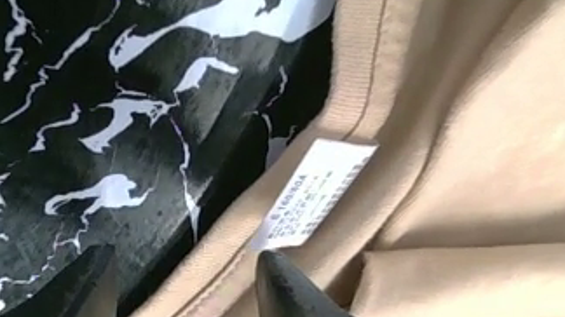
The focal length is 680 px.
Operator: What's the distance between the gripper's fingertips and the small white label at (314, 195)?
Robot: 3.4 cm
